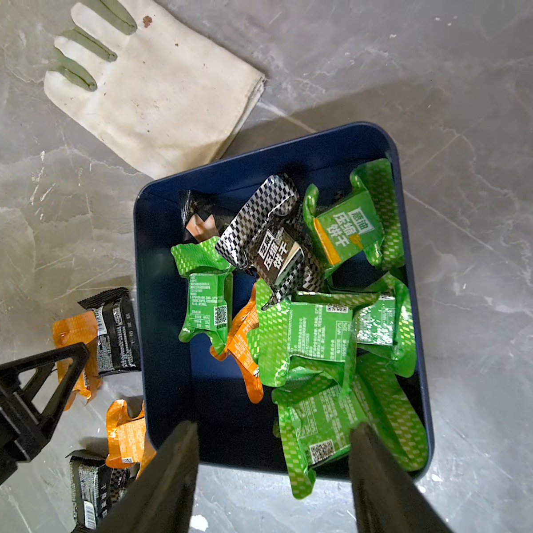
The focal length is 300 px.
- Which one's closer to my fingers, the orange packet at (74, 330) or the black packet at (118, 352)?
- the black packet
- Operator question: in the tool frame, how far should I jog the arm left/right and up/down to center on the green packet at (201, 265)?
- 5.6 cm to the left and 2.3 cm down
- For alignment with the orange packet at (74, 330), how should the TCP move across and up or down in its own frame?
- 20.7 cm to the left and 11.0 cm down
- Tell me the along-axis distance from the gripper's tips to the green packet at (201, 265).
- 16.3 cm
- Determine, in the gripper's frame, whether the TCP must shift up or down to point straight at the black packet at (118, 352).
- down
